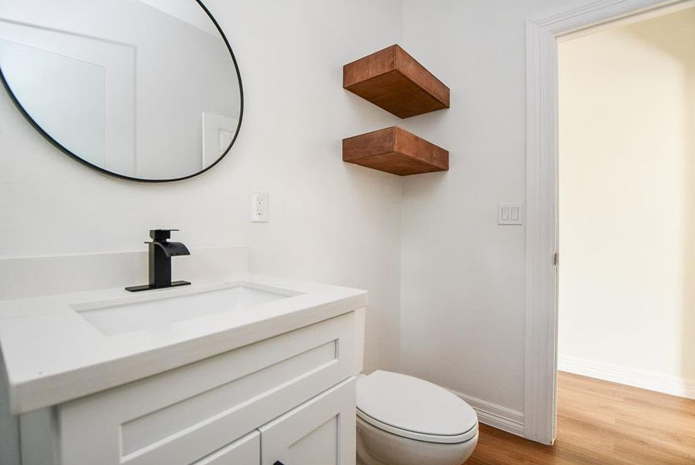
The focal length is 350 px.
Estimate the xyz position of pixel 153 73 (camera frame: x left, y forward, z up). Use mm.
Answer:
(559, 1003, 459)

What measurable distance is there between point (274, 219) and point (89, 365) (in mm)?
967

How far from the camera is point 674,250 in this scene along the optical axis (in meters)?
2.21

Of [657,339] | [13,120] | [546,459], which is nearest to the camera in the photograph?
[13,120]

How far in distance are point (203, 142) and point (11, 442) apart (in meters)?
0.84

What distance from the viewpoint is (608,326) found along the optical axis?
245 cm

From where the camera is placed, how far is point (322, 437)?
750 mm

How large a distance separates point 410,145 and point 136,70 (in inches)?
40.8

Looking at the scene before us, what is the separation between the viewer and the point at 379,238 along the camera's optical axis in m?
1.91

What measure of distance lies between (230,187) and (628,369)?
2.81 m

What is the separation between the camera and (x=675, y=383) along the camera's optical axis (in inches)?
86.5

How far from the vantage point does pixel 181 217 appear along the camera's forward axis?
1.07m

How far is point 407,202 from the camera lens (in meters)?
2.08

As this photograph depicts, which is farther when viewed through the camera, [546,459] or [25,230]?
[546,459]

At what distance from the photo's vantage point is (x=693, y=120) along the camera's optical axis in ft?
7.08

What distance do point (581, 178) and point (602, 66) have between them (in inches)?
31.1

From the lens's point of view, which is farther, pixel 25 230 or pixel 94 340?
pixel 25 230

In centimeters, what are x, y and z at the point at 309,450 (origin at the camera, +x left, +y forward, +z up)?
(8, 72, -45)

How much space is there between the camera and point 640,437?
1.71 metres

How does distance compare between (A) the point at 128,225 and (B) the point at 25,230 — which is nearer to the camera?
(B) the point at 25,230

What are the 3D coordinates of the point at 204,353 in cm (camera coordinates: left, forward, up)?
(21, 51, -18)

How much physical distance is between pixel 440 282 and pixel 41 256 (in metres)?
1.69

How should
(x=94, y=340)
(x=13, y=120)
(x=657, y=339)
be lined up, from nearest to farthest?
(x=94, y=340) < (x=13, y=120) < (x=657, y=339)
